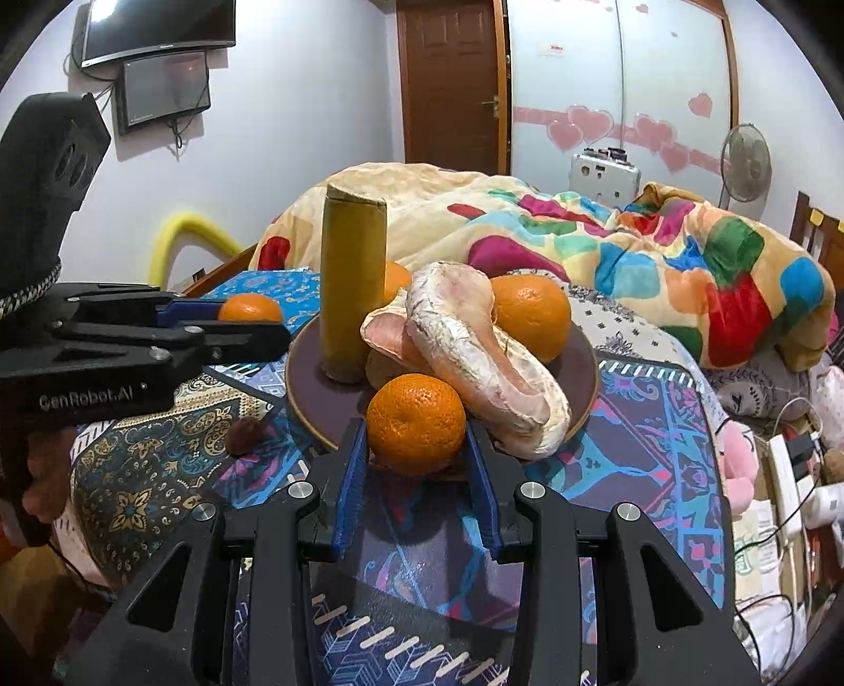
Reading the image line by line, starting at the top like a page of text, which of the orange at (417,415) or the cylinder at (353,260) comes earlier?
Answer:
The cylinder.
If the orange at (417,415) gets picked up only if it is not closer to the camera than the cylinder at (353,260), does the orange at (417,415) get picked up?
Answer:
No.
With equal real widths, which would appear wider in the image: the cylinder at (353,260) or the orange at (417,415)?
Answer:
The orange.
